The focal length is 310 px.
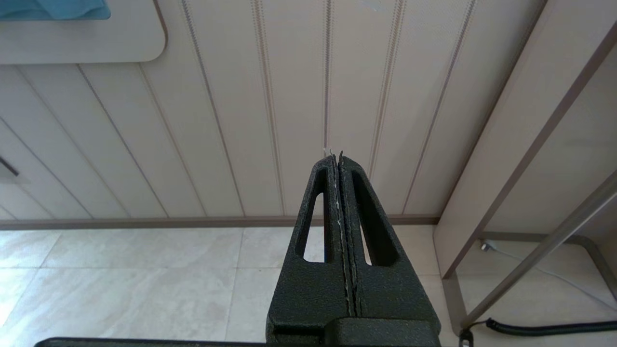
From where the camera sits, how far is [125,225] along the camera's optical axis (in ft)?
3.293

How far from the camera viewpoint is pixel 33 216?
99.3 centimetres

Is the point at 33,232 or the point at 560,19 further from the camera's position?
the point at 33,232

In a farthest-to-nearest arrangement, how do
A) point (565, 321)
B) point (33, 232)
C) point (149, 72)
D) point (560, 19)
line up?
point (33, 232), point (565, 321), point (149, 72), point (560, 19)

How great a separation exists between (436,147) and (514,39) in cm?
27.1

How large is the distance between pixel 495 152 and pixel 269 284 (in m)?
0.648

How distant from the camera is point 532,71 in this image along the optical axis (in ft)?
1.749

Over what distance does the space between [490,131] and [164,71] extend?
0.686 m

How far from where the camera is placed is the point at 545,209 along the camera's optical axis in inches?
35.49

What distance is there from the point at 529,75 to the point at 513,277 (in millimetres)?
370

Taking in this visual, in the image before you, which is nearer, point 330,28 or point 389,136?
point 330,28

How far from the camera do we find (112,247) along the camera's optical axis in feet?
3.171

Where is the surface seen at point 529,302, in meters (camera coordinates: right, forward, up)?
(0.592, 0.852, -0.333)

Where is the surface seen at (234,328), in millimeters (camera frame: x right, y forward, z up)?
(-190, 804, -380)

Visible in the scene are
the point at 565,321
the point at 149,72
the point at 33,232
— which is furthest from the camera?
the point at 33,232

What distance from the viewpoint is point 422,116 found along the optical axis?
2.309 ft

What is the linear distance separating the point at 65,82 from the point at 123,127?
135 mm

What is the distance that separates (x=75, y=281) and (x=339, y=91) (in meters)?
0.911

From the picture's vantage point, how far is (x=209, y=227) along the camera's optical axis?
0.998 meters

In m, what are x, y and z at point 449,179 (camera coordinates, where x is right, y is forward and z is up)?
(0.378, 0.856, -0.002)

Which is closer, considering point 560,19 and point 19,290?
point 560,19

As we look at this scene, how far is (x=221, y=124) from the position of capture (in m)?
0.724

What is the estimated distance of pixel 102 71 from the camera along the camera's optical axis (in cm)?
62.7
